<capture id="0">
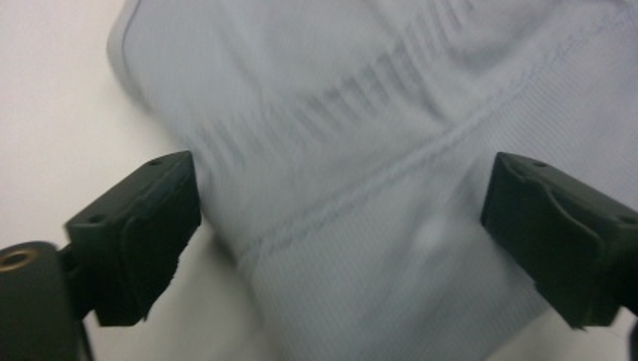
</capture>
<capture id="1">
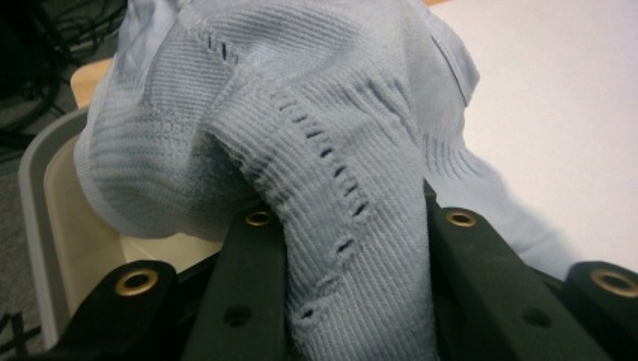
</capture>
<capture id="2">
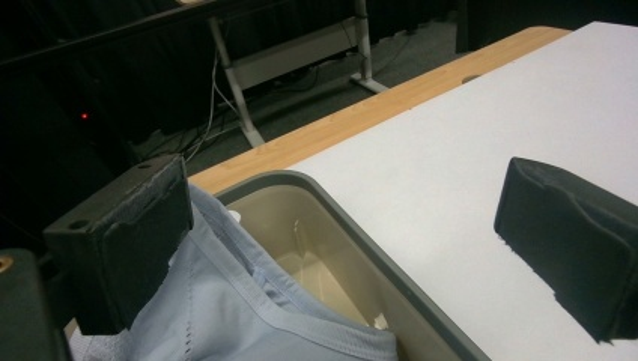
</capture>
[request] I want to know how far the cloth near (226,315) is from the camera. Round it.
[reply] 21 cm
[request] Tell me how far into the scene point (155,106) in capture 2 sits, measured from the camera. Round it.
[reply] 171 cm
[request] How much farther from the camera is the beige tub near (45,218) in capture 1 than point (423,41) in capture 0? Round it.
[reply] 4 cm
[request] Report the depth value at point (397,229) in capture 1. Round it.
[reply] 7 cm
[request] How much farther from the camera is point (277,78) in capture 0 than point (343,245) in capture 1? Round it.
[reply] 3 cm
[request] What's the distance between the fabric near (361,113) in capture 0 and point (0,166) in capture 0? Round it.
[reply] 13 cm
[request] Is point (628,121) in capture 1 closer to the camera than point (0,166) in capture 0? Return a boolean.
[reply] False
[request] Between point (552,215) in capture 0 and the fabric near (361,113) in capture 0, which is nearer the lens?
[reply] Point (552,215) in capture 0
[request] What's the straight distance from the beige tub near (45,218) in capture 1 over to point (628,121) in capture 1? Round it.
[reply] 50 cm
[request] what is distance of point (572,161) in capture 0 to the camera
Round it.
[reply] 10 cm
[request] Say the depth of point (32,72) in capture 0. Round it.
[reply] 13 cm
